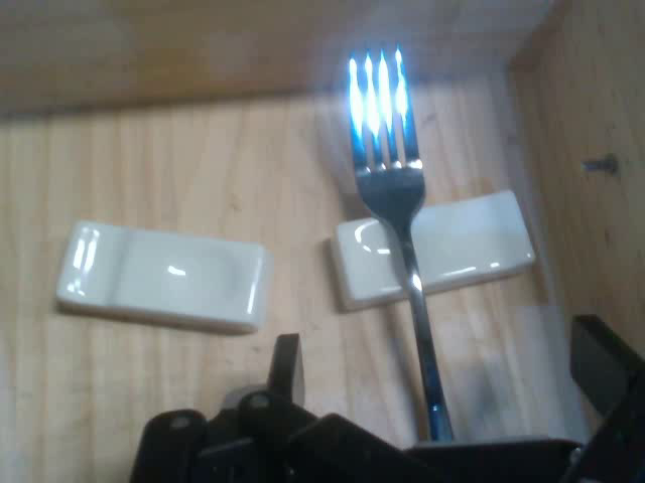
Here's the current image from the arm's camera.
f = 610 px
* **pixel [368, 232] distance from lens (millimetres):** 243
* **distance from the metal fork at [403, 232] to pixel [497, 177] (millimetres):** 59
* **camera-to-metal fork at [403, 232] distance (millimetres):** 240
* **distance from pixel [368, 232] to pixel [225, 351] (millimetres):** 74
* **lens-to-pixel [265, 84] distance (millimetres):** 269
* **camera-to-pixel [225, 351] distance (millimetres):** 242
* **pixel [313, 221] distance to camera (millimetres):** 261
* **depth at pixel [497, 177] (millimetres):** 269
